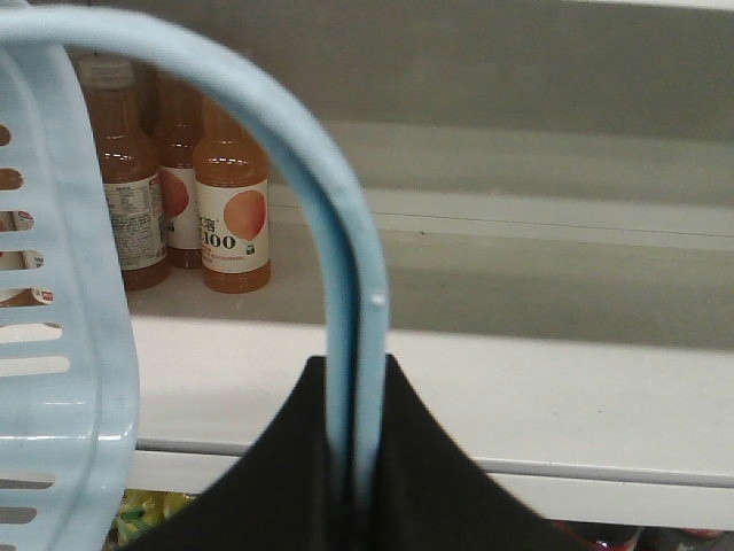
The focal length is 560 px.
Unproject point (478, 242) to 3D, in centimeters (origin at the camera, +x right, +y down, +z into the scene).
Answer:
(14.2, -1.0, 64.3)

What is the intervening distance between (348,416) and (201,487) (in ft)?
1.140

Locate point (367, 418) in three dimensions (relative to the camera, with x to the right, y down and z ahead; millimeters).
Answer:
(2, 26, 90)

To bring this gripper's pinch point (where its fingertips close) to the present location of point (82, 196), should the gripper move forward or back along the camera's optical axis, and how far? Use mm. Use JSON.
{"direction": "forward", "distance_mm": 92}

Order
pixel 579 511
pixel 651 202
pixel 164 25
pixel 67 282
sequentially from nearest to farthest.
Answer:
pixel 164 25, pixel 67 282, pixel 579 511, pixel 651 202

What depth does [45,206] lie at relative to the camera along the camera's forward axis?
210mm

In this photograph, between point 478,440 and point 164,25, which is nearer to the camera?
point 164,25

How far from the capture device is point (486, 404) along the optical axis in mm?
413

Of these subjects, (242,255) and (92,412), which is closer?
(92,412)

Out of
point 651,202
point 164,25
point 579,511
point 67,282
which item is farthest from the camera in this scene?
point 651,202

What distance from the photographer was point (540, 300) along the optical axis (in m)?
0.539

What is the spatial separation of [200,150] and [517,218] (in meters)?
0.369

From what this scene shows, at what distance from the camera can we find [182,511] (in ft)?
0.208

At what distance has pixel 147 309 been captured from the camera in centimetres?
49.0

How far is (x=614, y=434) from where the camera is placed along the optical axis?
392 millimetres

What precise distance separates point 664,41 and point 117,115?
51.3cm

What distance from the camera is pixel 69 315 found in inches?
8.74

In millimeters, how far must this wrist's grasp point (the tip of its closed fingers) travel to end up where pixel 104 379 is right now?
160

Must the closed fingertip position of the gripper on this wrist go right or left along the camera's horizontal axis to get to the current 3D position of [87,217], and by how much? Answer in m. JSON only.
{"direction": "left", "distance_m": 0.100}

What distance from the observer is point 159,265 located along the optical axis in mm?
512

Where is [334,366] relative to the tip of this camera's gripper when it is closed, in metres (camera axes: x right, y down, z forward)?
(-0.003, -0.011, -0.024)

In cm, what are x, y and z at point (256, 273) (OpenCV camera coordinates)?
(-8.7, 2.0, 50.9)

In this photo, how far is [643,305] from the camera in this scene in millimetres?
544

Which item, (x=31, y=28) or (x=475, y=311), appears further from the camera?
(x=475, y=311)

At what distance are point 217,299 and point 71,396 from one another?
0.859 ft

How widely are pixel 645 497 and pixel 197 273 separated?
399 mm

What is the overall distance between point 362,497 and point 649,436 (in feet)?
1.216
